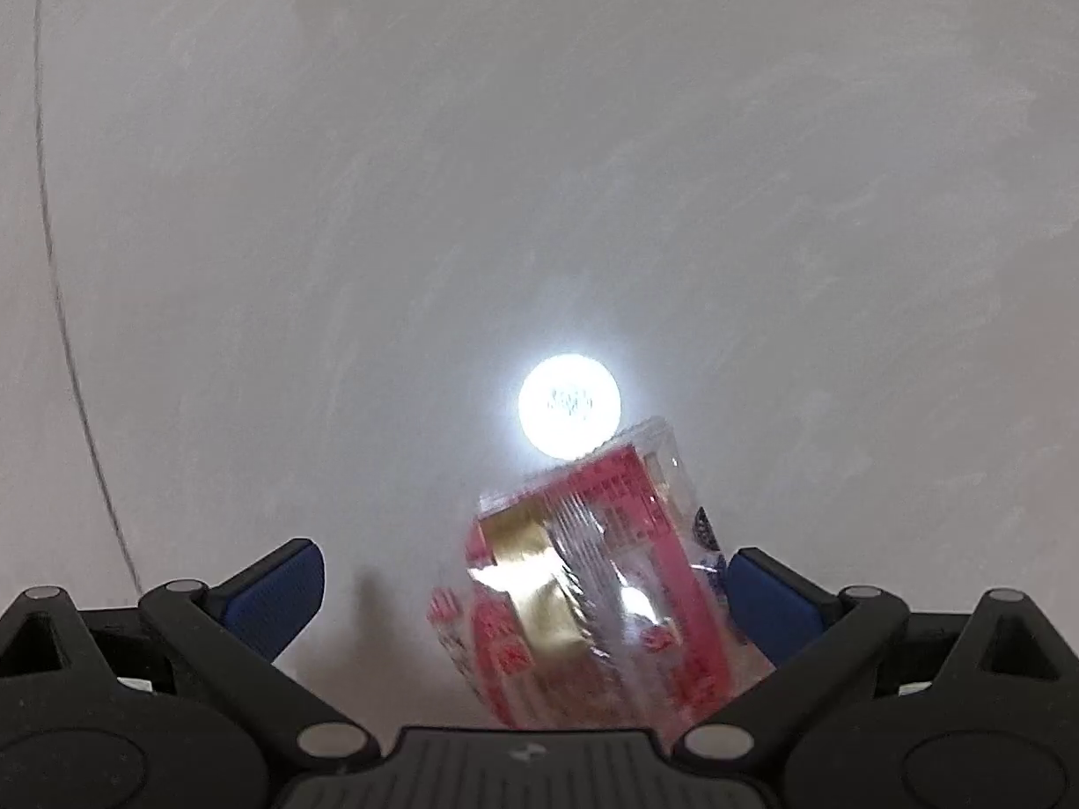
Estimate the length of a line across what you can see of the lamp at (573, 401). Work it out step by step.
Real size ≈ 2.5 cm
Edge pixels: (526, 435), (611, 375)
Size in the image = √((611 − 526)² + (435 − 375)²) = 104 px
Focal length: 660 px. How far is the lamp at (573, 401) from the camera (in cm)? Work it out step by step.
Depth = focal length × real size / size in the image = 660 × 2.5 / 104 = 15.9 cm
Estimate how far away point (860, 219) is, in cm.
15.5
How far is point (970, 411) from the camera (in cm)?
14.0
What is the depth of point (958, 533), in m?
0.135
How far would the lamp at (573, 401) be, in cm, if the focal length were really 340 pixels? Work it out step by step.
Depth = focal length × real size / size in the image = 340 × 2.5 / 104 = 8.2 cm
